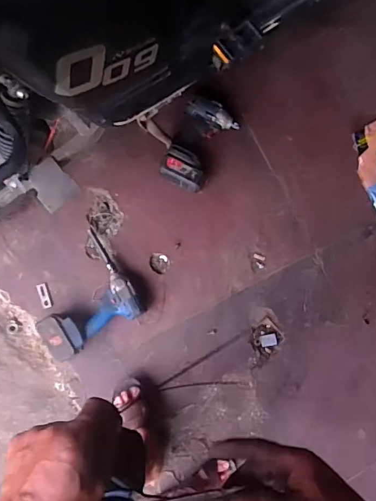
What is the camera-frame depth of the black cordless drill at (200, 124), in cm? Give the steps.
Edges: (220, 102), (172, 181)
True size across the view ≈ 24.1 cm
Apparent size = √((220 - 172)² + (181 - 102)²) = 92 px
Focal length ≈ 430 px
Distance = focal length × true size / apparent size = 430 × 24.1 / 92 = 112.6 cm
